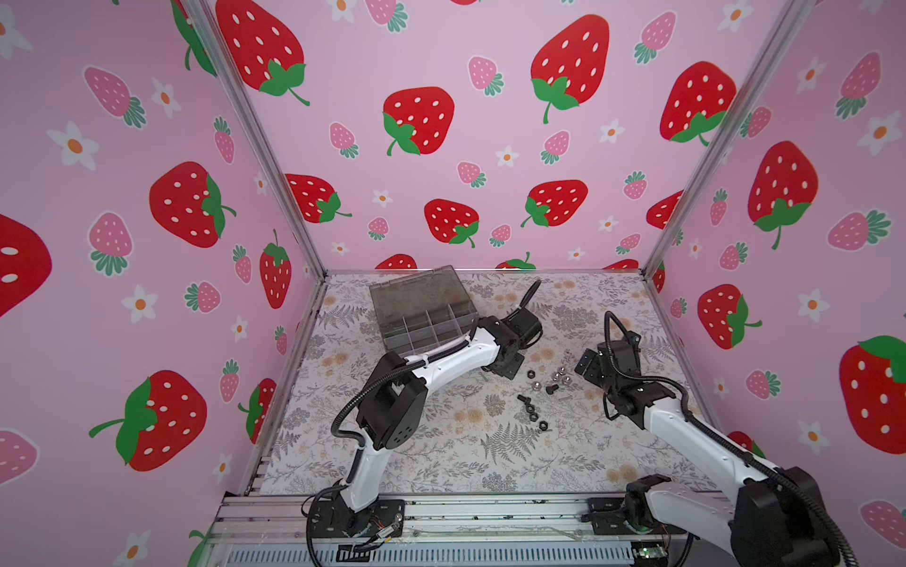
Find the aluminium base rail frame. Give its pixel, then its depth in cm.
(265, 530), 74.1 cm
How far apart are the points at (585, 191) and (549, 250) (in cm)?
23.7
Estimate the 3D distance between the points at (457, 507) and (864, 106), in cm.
107.6
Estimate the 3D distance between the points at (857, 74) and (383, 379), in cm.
95.5
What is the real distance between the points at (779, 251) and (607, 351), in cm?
45.6
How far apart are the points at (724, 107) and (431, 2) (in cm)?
73.3
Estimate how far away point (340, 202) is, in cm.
106.2
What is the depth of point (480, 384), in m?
0.965
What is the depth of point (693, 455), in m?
0.511
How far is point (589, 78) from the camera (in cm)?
80.8
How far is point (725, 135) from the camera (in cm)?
87.6
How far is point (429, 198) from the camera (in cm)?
105.9
